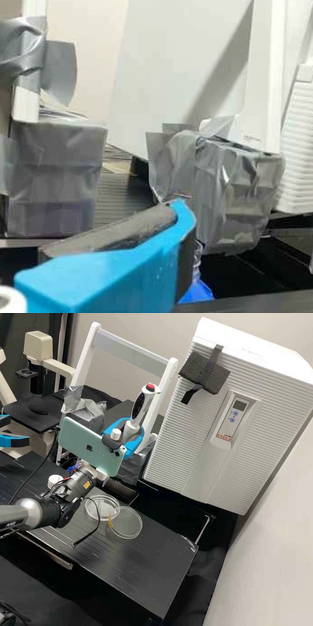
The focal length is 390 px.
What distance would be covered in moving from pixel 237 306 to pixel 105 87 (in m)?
0.954

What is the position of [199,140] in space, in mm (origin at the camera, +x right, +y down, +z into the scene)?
(52, -19, 476)

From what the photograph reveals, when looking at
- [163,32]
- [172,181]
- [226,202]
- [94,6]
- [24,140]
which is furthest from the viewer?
[94,6]

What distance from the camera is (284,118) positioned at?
0.495 m

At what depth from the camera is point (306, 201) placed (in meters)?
0.512

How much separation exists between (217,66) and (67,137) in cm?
27.1

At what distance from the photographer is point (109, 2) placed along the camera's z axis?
115.0 centimetres

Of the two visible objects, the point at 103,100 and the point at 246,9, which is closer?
the point at 246,9

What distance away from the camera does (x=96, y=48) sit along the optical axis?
3.810ft

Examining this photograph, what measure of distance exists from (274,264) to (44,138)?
60.3cm

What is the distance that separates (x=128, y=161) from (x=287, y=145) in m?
0.421

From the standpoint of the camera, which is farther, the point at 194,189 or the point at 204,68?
the point at 204,68

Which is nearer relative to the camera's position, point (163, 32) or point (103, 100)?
point (163, 32)

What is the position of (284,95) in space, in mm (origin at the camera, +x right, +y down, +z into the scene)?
(156, -74, 490)

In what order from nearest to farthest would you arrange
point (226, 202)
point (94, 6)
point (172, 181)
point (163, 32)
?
1. point (226, 202)
2. point (172, 181)
3. point (163, 32)
4. point (94, 6)

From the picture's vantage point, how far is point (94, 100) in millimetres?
1191

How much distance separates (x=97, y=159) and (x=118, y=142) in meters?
0.331

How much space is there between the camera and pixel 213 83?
1.816 feet

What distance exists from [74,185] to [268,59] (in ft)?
0.843

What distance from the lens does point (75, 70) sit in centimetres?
30.3

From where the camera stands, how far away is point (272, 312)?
337 millimetres

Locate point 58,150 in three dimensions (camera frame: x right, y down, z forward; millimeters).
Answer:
(-92, -5, 363)

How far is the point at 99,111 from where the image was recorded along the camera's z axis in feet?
3.960
